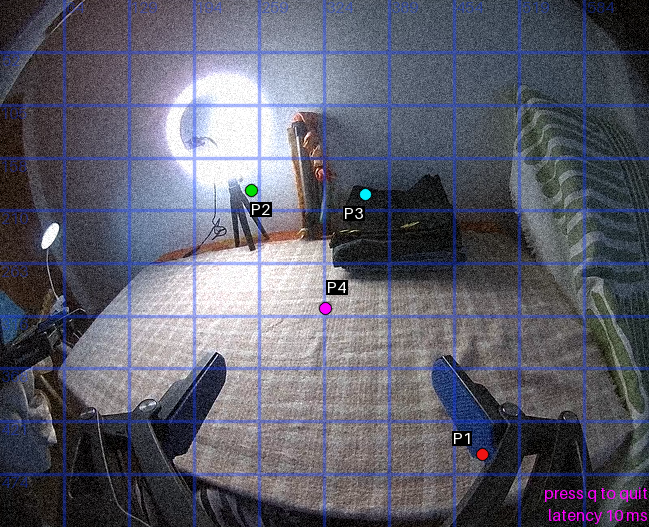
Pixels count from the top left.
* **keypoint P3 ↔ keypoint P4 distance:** 34.8 centimetres
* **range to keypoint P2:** 62.0 centimetres
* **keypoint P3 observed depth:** 59.7 centimetres
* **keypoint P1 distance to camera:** 5.4 centimetres
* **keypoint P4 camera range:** 38.4 centimetres
